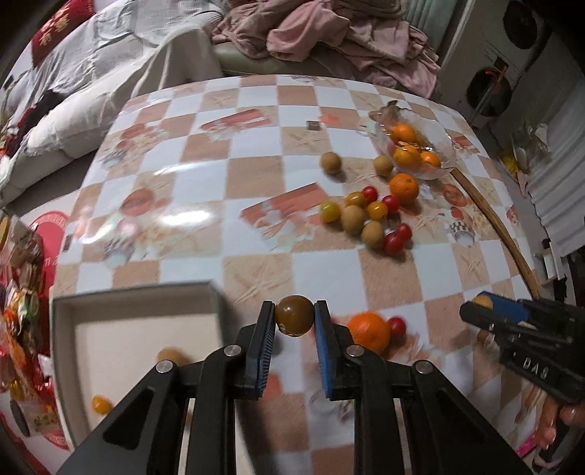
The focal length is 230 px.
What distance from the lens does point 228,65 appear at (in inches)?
23.66

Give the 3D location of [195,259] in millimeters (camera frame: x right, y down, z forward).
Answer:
(-95, 10, 200)

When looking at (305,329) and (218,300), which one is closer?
(305,329)

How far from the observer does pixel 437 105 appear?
1.197 ft

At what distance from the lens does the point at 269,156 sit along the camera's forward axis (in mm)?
255

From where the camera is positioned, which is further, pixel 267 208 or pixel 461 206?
pixel 461 206

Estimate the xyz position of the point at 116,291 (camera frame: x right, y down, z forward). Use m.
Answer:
(-0.154, 0.036, 0.149)

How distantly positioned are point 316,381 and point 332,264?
10.8 cm

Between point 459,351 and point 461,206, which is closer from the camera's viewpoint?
point 459,351

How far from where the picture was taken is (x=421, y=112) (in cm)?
34.0

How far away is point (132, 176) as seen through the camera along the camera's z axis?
23.3 cm

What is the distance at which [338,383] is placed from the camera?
61mm

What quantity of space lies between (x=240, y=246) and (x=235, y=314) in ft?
0.211

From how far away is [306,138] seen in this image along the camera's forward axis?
0.898ft

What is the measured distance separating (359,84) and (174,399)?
1.632 ft

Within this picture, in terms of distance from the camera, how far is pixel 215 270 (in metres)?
0.198

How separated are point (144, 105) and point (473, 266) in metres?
0.602

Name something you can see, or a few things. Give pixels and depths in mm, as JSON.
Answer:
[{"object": "dark brownish-green tomato", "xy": [294, 315], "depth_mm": 111}, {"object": "white box", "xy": [135, 292], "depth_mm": 156}]
